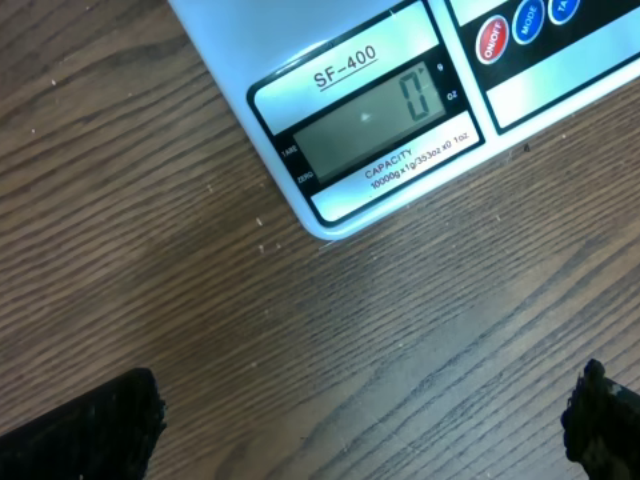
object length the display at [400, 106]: 5cm
